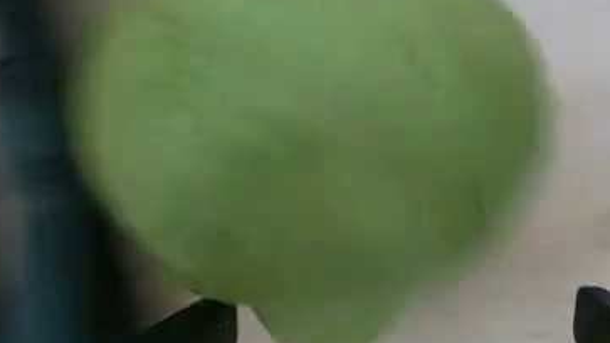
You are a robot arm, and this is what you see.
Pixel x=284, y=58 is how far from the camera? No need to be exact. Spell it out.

ten centimetres

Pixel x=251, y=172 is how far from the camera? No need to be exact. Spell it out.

ten centimetres

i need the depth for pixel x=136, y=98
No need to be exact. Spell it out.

ten centimetres

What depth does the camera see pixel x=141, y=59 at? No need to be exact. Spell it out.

ten centimetres

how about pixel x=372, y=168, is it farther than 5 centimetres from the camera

yes

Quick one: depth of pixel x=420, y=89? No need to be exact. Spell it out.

ten centimetres

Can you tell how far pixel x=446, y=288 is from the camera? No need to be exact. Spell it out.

fifteen centimetres

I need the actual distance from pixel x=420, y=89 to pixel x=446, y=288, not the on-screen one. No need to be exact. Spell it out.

seven centimetres

